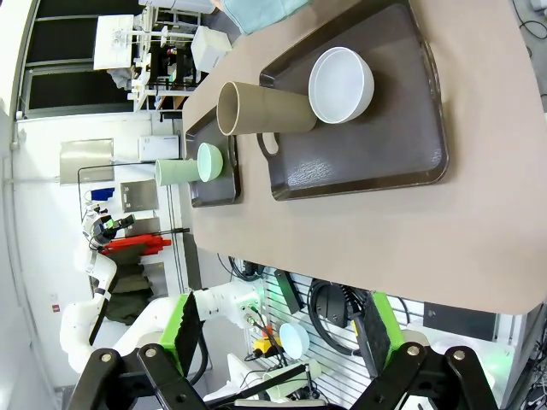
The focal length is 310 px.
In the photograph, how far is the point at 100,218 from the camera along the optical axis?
100.0cm

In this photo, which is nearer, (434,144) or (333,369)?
(434,144)

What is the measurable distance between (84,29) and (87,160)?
2.114m

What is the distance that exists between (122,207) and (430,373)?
4.540 m

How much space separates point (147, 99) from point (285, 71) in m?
3.504

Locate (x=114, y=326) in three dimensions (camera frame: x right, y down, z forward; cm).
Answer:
(-226.0, 161.8, 380.9)

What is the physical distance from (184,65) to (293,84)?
2723 mm

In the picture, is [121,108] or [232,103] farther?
[121,108]

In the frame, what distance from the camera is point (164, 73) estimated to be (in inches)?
110.53

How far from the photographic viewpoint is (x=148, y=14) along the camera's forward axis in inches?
99.15

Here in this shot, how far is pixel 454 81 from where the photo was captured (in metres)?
0.317

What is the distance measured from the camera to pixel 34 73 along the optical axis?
10.618 ft

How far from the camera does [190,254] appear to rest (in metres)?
4.435

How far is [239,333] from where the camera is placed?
3269 mm

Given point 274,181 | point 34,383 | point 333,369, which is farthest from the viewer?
point 34,383

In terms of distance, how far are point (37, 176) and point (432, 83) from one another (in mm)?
4680

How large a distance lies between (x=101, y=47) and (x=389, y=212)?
3272 millimetres

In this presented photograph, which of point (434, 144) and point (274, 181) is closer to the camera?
point (434, 144)

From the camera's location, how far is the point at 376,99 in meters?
0.424

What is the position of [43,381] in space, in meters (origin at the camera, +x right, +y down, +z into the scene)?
(-3.494, 2.551, 3.237)

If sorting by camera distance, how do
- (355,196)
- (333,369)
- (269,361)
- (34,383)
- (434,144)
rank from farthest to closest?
(34,383)
(269,361)
(333,369)
(355,196)
(434,144)

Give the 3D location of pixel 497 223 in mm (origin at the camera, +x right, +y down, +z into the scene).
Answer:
(260, 13, 298)

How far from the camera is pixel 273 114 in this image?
48.8cm
